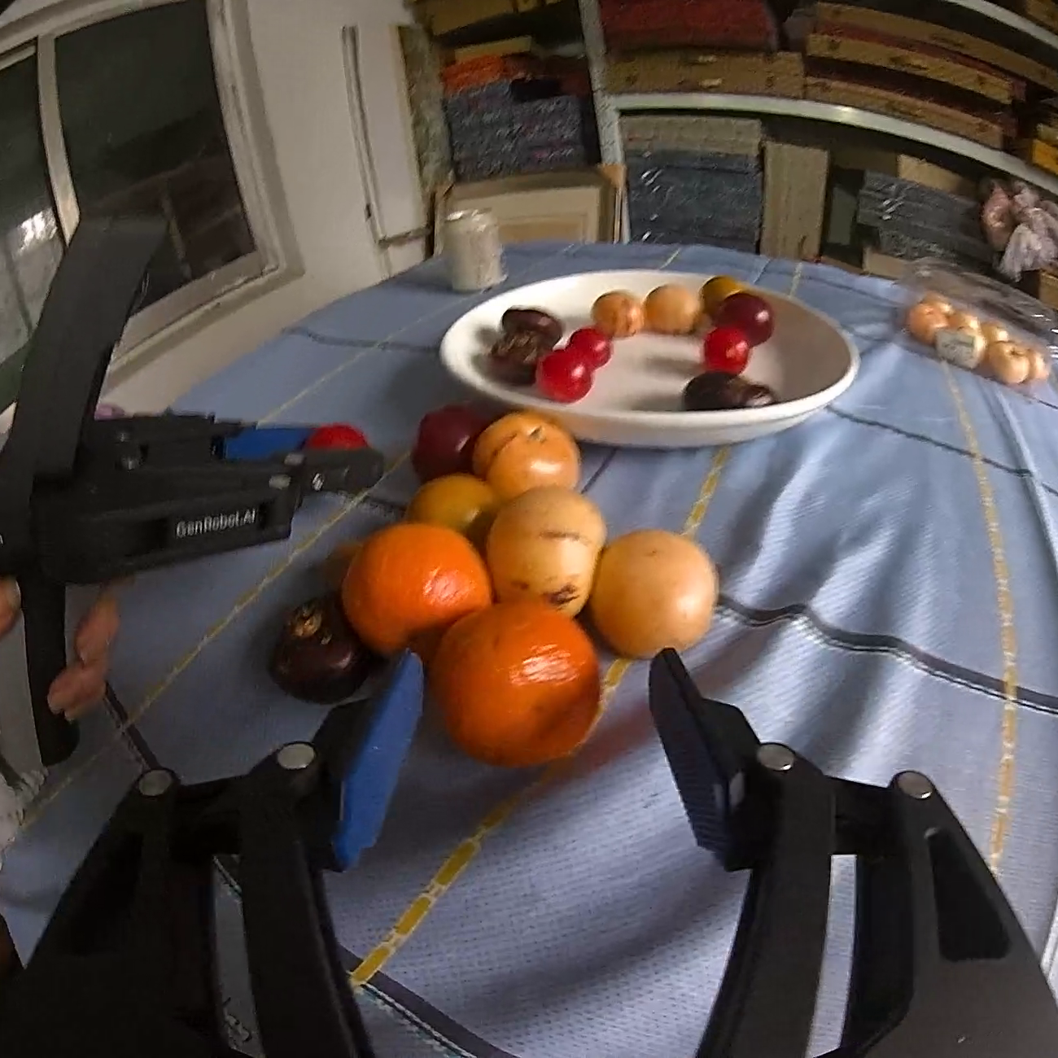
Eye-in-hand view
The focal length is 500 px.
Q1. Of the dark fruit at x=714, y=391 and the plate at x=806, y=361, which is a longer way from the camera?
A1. plate

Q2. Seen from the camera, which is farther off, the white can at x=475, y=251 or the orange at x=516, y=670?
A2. white can

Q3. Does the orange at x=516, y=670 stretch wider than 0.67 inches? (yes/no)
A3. Yes.

